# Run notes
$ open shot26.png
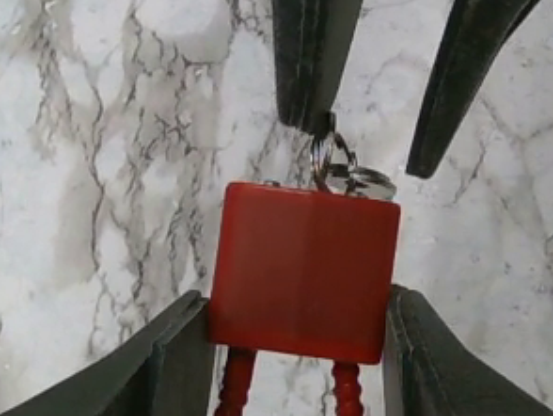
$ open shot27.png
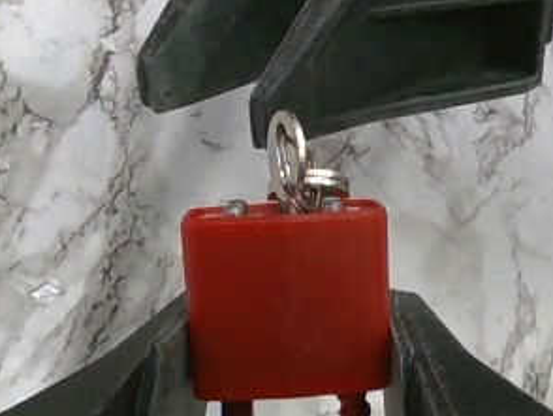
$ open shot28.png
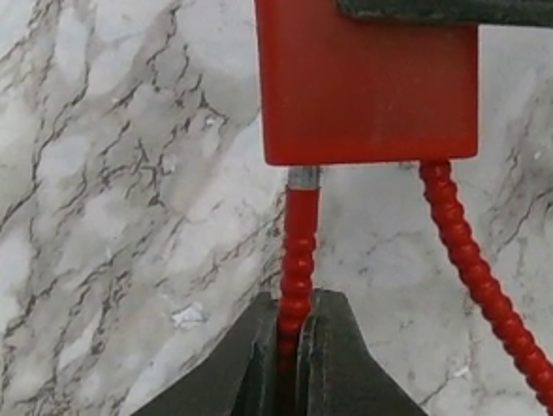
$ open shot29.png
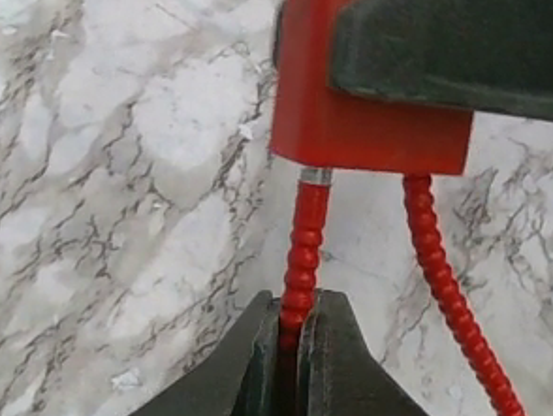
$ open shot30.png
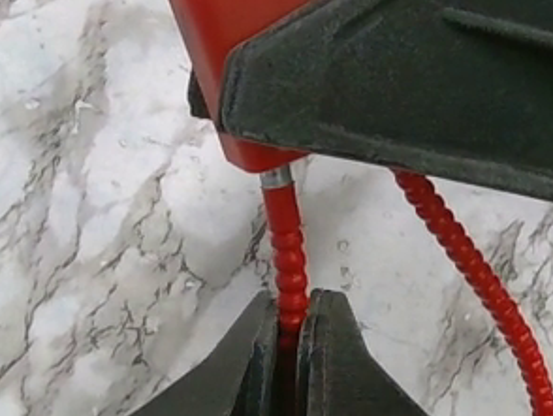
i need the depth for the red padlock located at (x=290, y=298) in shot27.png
Maybe 4.6 inches.
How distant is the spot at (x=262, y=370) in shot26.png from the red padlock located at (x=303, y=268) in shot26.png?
They're about 6.2 inches apart.
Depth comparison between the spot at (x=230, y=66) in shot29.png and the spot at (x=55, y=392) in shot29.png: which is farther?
The spot at (x=230, y=66) in shot29.png is further.
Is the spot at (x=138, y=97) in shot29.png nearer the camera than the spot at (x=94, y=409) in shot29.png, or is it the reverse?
The nearer one is the spot at (x=94, y=409) in shot29.png.
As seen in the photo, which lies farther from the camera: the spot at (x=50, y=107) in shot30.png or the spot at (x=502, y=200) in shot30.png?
The spot at (x=502, y=200) in shot30.png lies farther out.
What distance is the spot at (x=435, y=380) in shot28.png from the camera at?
Looks like 10.3 inches.
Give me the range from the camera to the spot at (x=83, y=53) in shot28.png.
Roughly 10.9 inches from the viewpoint.
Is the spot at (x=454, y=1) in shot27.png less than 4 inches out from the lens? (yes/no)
No
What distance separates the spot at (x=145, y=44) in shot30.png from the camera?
The spot at (x=145, y=44) in shot30.png sits about 13.2 inches away.
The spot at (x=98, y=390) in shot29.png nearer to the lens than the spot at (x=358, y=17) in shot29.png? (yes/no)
No
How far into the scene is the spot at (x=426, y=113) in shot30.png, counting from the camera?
Roughly 4.5 inches from the viewpoint.
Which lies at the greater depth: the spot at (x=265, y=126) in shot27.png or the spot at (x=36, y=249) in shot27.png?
I'd go with the spot at (x=36, y=249) in shot27.png.
